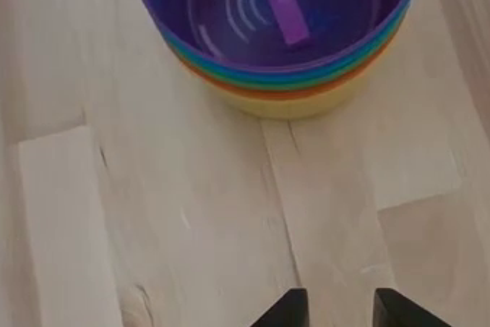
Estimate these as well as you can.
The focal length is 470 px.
Input: to get to the purple bowl at (263, 19), which way does the gripper go and how far on each axis
Use centimetres. Use a full sentence.
Output: In gripper coordinates, the offset from the fingertips to the purple bowl at (263, 19) is 3.1 cm to the left, 6.9 cm up and 15.5 cm forward.
